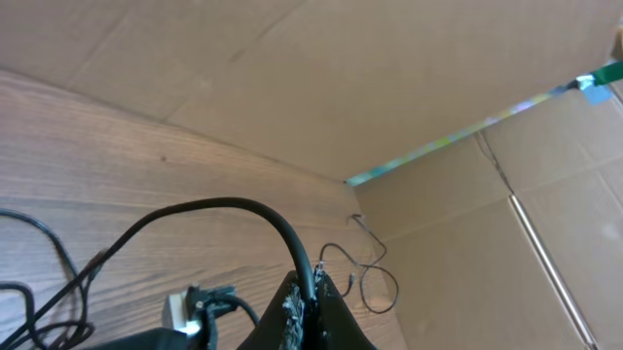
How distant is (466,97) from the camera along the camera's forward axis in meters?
0.765

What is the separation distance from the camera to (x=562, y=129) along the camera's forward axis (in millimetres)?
830

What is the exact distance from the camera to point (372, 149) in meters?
0.894

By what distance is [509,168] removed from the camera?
0.881 m

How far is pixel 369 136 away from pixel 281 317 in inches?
30.67

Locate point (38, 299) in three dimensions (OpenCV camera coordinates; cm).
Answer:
(-27.0, 12.2, 30.8)

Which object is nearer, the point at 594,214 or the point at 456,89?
the point at 456,89

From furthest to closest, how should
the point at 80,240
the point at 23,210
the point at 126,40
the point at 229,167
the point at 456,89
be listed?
the point at 456,89 → the point at 229,167 → the point at 126,40 → the point at 80,240 → the point at 23,210

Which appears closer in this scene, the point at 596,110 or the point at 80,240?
the point at 80,240

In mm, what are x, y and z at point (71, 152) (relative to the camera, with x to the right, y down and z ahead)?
(-303, -30, 394)

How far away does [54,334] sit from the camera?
0.307 m

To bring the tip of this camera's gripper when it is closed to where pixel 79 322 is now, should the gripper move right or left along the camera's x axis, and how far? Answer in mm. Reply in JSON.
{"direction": "left", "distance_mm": 243}

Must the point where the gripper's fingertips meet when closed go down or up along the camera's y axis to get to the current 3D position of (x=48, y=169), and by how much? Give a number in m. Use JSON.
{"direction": "up", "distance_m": 0.041}

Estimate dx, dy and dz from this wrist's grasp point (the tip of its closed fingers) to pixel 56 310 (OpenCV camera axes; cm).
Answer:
(-25.8, 10.3, 22.2)

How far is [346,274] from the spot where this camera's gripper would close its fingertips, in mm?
775

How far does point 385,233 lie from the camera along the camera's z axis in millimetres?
1042

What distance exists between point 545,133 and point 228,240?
2.833 ft

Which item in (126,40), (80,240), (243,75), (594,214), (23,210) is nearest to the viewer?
(23,210)

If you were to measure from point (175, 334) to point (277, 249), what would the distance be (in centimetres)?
46.0

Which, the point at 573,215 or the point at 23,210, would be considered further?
the point at 573,215

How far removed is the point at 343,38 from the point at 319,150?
35.9cm

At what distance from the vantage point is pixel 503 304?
2.742 ft

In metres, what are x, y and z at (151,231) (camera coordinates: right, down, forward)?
(-0.223, 0.078, 0.436)

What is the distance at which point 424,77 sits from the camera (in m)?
0.638

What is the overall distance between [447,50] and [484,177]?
0.480 m

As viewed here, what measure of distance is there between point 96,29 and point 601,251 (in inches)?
42.38

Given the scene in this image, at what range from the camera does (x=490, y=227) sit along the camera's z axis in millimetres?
883
